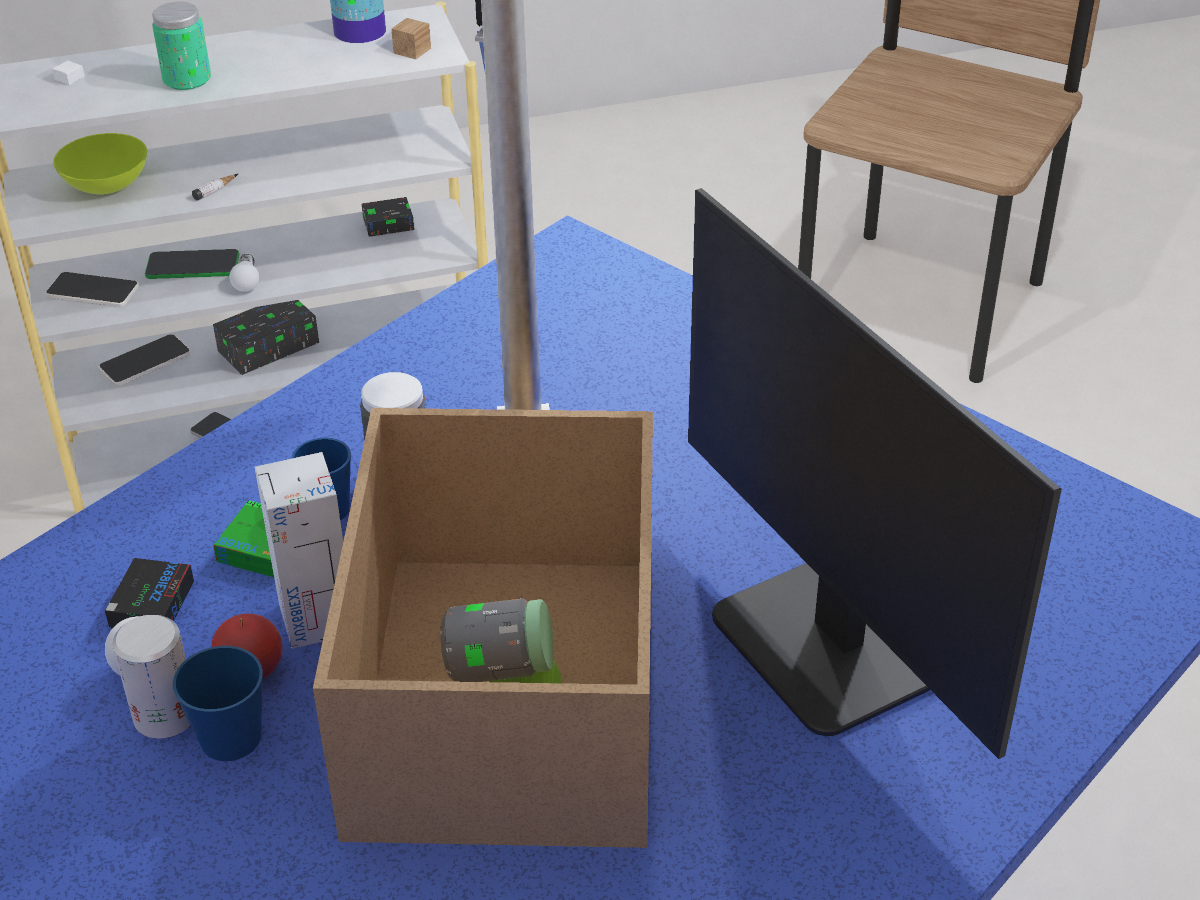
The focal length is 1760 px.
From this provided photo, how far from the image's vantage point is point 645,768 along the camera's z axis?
1.623 meters

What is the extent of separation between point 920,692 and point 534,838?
442 millimetres

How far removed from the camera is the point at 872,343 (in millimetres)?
1607

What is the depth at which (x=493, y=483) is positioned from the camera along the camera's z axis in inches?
75.65

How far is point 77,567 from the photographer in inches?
79.01

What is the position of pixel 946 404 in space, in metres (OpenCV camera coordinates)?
(0.303, -0.040, 1.535)

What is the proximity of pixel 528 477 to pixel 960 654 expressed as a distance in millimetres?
518

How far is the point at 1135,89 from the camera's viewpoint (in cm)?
439.4

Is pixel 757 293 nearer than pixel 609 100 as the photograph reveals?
Yes

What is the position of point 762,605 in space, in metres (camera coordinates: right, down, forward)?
(0.179, 0.171, 1.935)

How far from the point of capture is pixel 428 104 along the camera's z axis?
4215 millimetres

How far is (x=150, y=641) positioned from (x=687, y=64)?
2919mm

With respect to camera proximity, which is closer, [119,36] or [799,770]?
[799,770]

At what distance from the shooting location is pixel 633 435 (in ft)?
6.140

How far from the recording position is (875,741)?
1.798 metres

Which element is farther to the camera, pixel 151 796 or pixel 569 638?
pixel 569 638

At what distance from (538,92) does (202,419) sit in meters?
1.346
